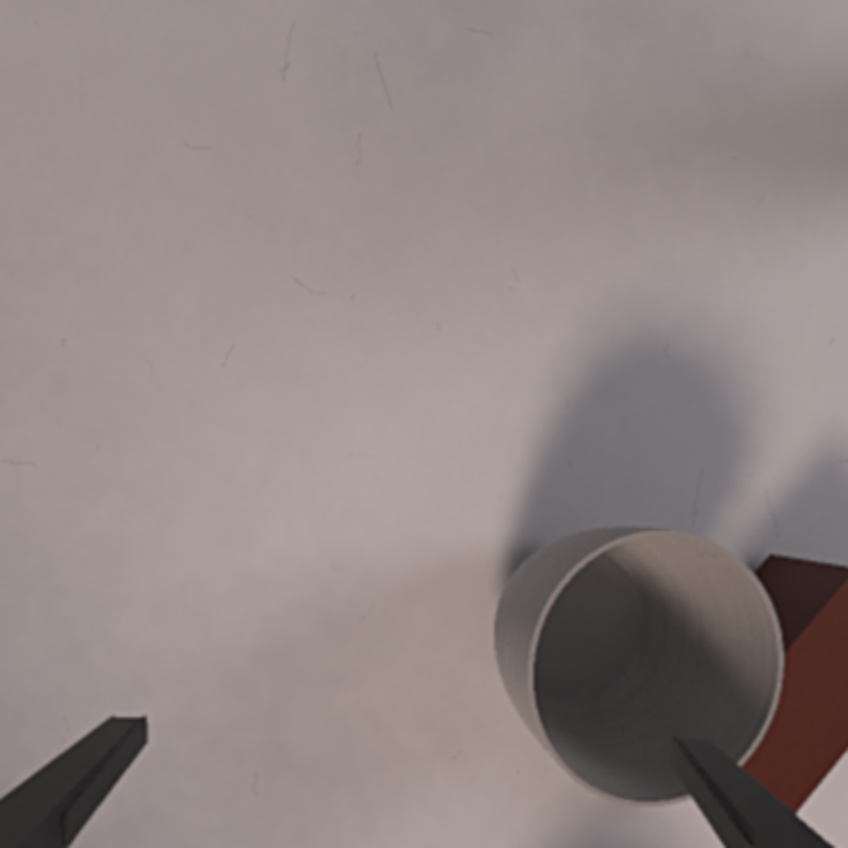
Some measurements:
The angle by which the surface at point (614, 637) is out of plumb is 90 deg.
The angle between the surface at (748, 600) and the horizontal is 89 deg.
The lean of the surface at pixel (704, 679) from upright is 8 deg.
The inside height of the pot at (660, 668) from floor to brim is 0.077 m.
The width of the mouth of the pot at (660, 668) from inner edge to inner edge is 0.101 m.
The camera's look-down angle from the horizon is 78 deg.
